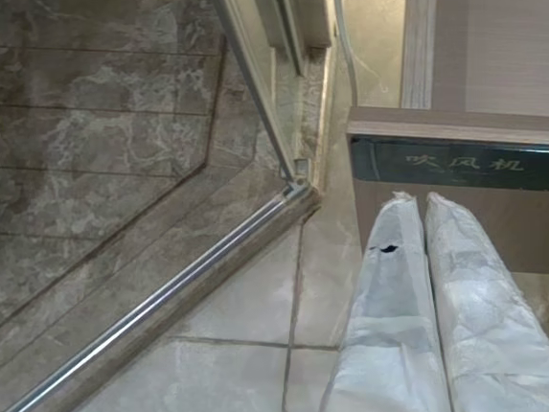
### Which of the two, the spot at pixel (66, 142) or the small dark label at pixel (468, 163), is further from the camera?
the spot at pixel (66, 142)

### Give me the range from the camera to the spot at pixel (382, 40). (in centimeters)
approximately 70 centimeters

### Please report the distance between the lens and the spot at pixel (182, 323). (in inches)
approximately 25 inches

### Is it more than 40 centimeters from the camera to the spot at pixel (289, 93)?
yes

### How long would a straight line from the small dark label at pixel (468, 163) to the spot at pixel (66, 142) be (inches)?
approximately 21 inches

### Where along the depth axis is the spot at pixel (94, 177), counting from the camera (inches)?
approximately 26 inches

